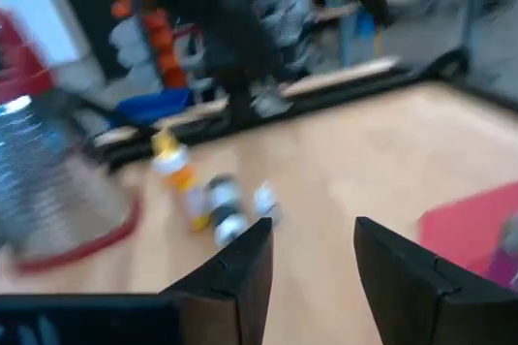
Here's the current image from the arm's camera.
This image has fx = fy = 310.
Would swinging the camera left bring the tiny bottle at 171,164 closer to the middle of the image?
Answer: yes
In a vertically flipped version of this photo, is the tiny bottle at 171,164 on the left or right?
Answer: left
